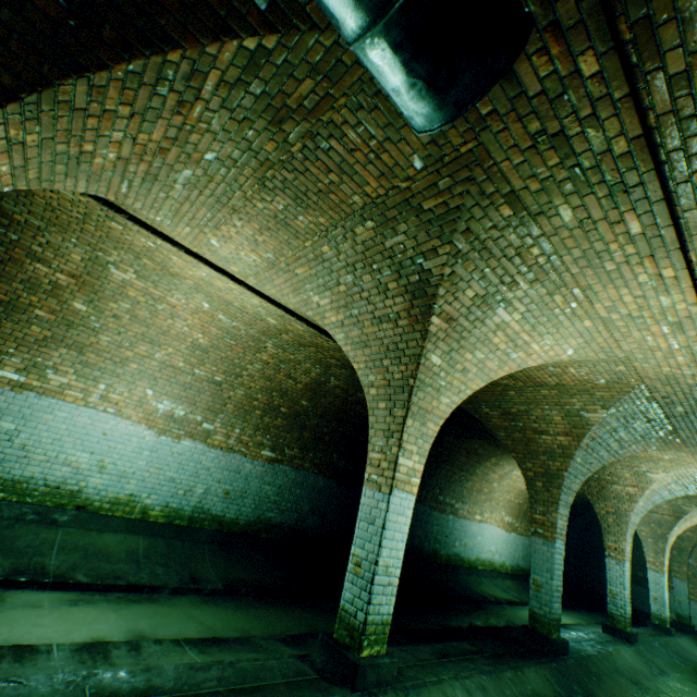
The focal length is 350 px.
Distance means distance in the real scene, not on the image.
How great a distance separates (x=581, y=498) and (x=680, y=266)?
1896 centimetres

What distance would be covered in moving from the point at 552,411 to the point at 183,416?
295 inches

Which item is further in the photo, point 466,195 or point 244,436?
point 244,436

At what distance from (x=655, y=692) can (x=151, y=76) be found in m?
12.0

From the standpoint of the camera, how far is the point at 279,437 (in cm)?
869

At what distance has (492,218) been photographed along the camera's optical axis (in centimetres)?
320

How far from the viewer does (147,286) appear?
6.21 meters

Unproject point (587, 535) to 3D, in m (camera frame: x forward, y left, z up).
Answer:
(18.48, -12.68, -9.91)

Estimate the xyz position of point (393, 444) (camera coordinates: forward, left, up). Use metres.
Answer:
(4.31, -0.56, -1.19)

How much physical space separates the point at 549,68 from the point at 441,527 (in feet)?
43.9

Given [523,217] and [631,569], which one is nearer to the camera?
[523,217]

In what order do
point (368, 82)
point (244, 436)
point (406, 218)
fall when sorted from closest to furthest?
point (368, 82), point (406, 218), point (244, 436)

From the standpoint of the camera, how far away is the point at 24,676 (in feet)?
7.96

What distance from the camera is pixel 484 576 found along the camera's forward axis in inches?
534

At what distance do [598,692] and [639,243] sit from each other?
24.0 ft

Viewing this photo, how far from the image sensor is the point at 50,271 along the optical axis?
18.7ft

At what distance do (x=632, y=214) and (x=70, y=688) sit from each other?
5.44 meters

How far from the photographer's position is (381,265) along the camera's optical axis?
13.2 ft

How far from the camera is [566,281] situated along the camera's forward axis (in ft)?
12.4

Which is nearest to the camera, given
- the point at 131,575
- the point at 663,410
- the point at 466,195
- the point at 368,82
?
the point at 368,82

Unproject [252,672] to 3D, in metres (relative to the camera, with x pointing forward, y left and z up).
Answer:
(3.21, 0.89, -2.98)

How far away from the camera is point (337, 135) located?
2922 millimetres

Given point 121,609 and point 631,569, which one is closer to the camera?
point 121,609
